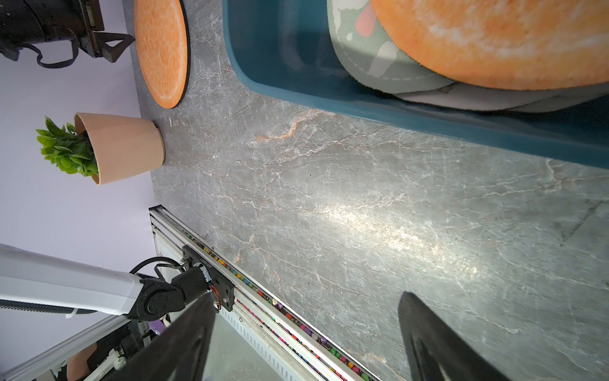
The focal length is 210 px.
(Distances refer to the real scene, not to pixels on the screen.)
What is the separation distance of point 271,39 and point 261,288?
1.146 feet

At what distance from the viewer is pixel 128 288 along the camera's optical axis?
1.209 feet

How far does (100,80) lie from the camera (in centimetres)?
49.0

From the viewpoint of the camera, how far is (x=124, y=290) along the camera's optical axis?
1.192 feet

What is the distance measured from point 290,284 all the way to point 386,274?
0.514 feet

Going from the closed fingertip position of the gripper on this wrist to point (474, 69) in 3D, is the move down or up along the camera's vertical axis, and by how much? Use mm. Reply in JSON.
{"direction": "up", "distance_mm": 114}

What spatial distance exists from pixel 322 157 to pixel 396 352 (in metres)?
0.226

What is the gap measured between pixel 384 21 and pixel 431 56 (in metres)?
0.039

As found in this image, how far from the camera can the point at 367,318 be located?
0.257 meters

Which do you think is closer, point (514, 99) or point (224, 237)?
point (514, 99)

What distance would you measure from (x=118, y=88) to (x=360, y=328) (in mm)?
694

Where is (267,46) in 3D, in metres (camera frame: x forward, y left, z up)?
(0.220, 0.038, 0.135)

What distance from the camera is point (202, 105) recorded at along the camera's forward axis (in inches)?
13.80

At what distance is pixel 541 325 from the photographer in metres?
0.163

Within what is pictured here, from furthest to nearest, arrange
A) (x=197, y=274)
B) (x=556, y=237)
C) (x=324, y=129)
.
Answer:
(x=197, y=274)
(x=324, y=129)
(x=556, y=237)

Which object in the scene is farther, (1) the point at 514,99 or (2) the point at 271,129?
(2) the point at 271,129

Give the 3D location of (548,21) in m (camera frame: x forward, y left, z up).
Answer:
(0.103, -0.119, 0.075)

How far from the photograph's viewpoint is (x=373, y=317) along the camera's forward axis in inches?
9.90

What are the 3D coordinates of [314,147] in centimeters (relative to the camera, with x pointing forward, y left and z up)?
(24.3, -1.2, 4.2)

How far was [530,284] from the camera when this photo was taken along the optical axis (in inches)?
6.34

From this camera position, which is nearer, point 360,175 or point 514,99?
point 514,99

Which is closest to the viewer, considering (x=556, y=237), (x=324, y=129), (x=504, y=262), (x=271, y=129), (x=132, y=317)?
(x=556, y=237)

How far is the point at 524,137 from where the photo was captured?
0.095 m

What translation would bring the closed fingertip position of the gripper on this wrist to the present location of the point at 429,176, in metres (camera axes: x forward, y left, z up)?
(0.088, -0.107, 0.059)

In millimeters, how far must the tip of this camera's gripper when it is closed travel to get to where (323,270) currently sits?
194

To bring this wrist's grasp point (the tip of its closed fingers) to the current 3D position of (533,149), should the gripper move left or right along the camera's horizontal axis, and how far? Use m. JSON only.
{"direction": "right", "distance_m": 0.101}

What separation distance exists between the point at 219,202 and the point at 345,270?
0.251 m
